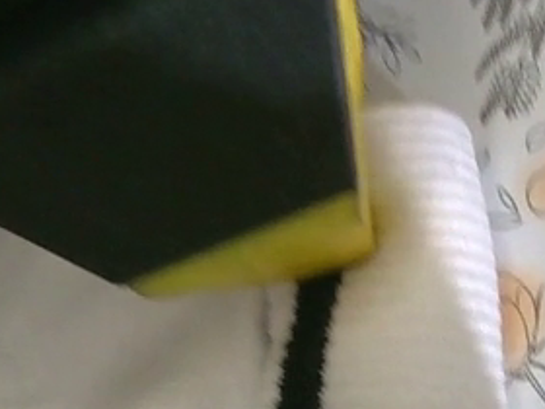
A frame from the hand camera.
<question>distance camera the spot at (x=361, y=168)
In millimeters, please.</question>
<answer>102 mm</answer>
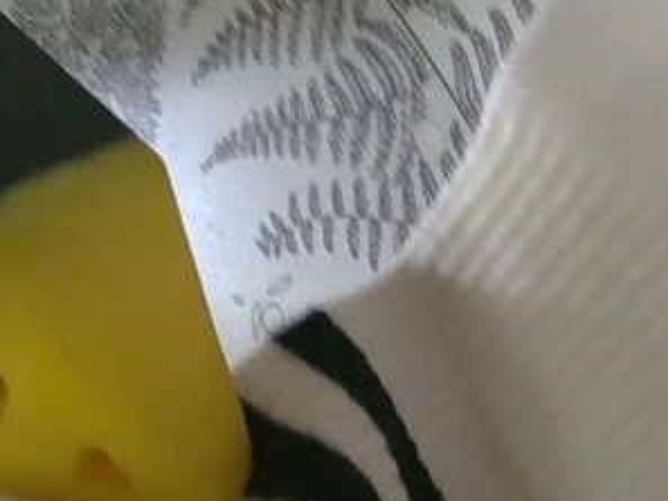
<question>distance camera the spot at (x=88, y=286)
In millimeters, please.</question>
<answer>75 mm</answer>
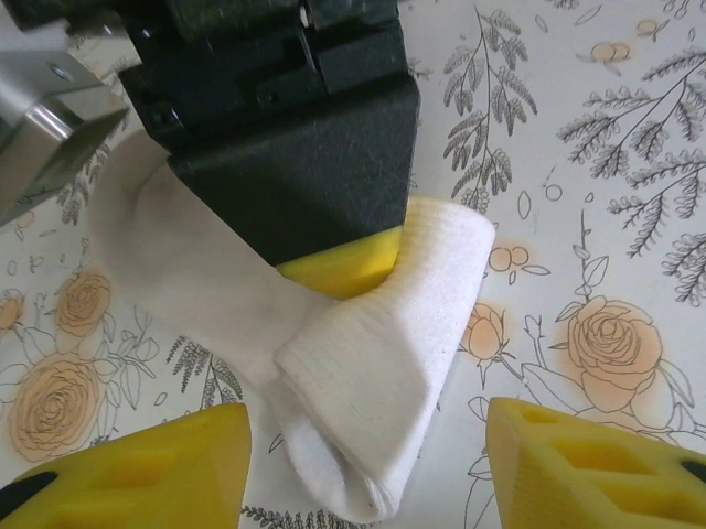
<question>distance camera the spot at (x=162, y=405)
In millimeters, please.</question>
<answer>154 mm</answer>
